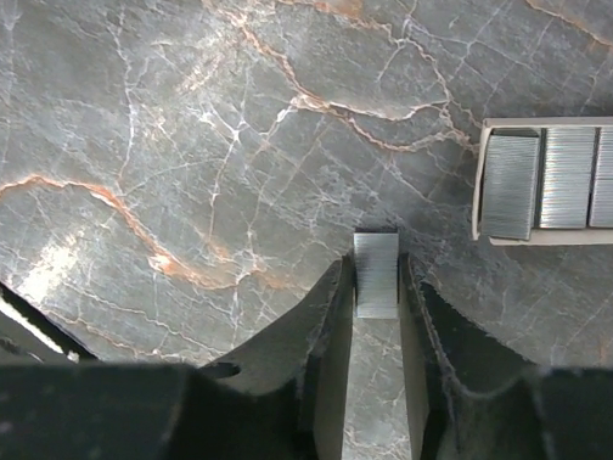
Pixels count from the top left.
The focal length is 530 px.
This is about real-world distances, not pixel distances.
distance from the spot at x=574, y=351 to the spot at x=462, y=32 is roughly 9.8 centimeters
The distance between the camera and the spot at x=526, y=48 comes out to 12.4 centimeters.
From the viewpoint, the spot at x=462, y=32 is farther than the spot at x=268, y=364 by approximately 4.7 centimeters.
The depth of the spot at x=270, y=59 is 13.8 centimeters.
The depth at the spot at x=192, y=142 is 15.0 centimeters.
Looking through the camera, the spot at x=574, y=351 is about 14.8 centimeters away.
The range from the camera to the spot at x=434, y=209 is 14.3 centimeters.
